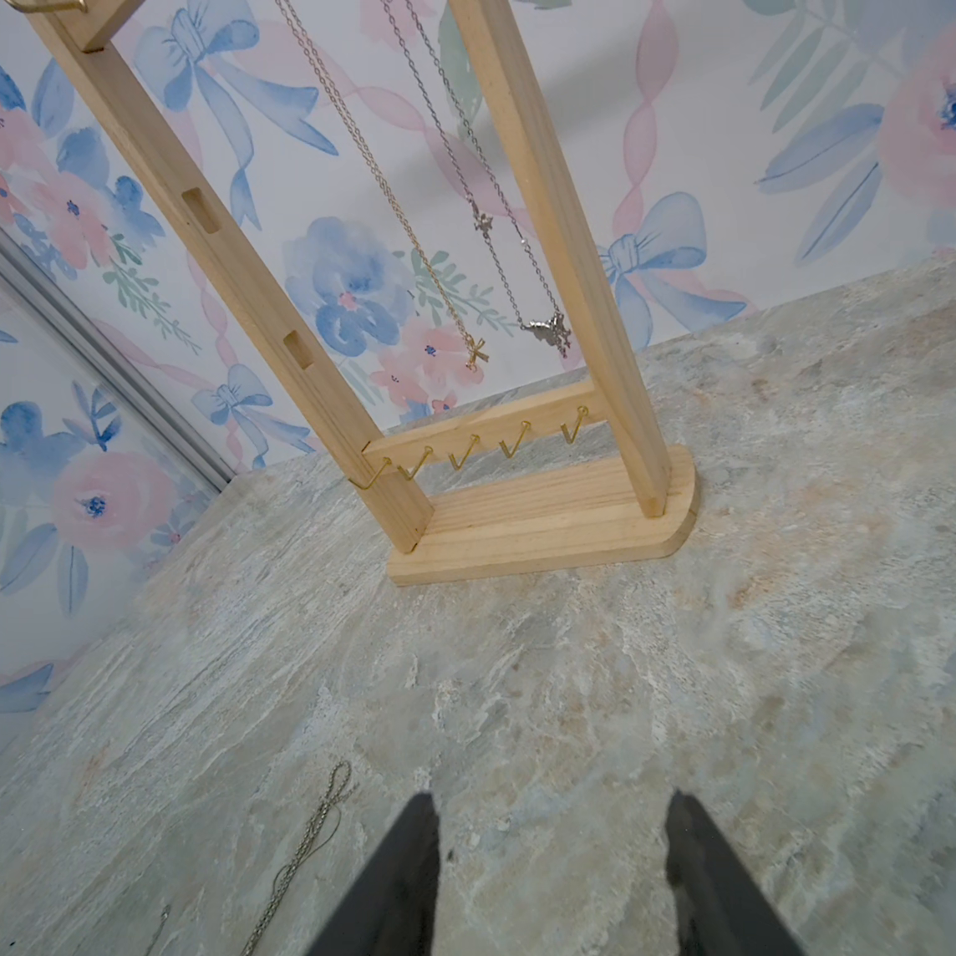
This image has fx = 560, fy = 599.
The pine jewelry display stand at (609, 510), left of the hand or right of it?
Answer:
right
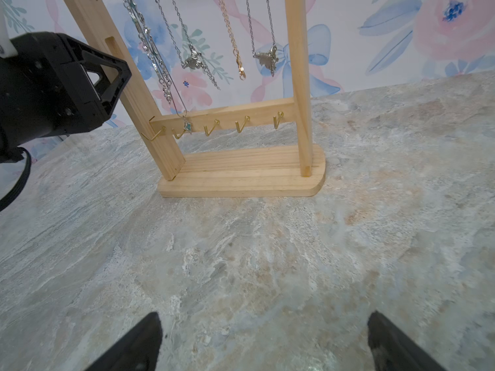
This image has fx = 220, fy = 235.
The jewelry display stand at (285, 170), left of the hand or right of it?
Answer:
right
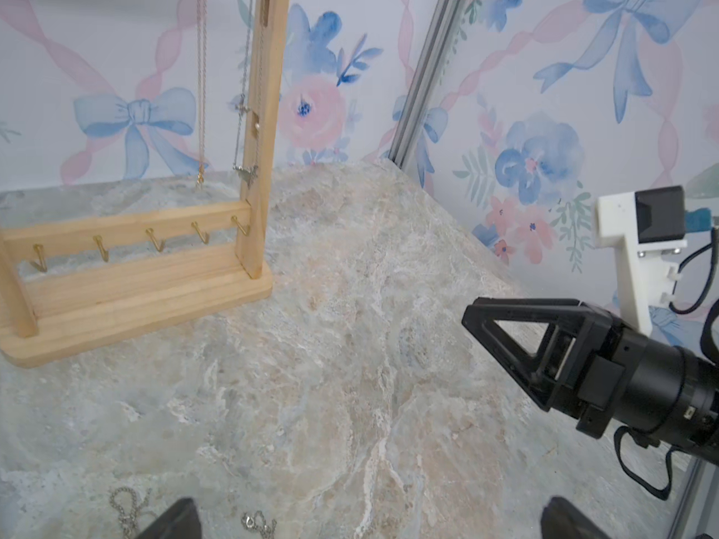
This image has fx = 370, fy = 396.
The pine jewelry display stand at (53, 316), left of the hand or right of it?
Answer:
left
